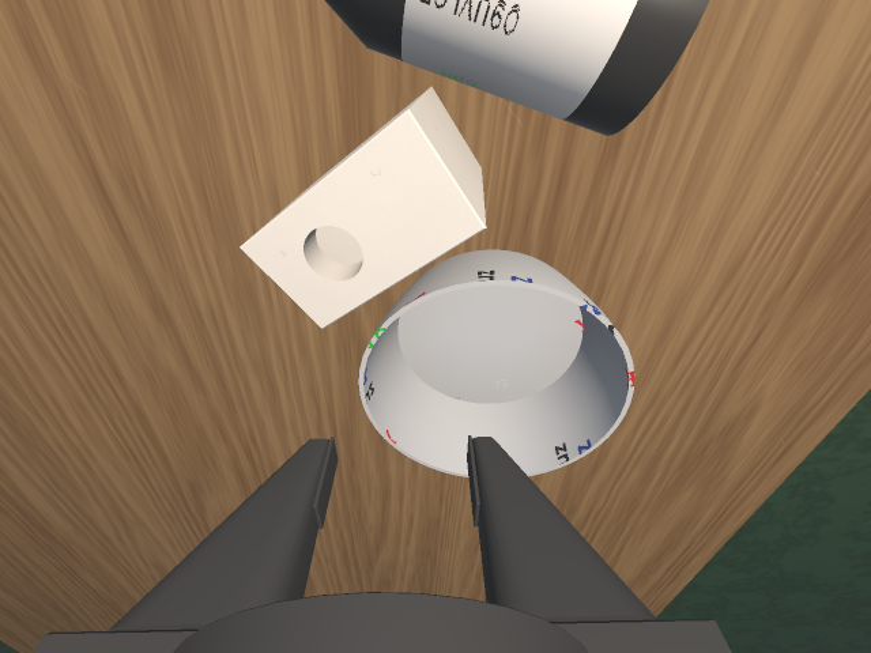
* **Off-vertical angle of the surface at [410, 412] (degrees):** 12 deg
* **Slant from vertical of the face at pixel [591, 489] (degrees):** 90 deg
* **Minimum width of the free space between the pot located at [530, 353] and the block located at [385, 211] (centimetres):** 1.5 centimeters
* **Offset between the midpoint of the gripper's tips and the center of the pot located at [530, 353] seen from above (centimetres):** 3.7 centimeters
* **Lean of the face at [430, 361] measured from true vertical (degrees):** 90 deg
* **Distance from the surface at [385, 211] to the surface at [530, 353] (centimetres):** 12.3 centimeters
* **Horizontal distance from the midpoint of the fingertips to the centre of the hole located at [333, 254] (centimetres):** 5.4 centimeters
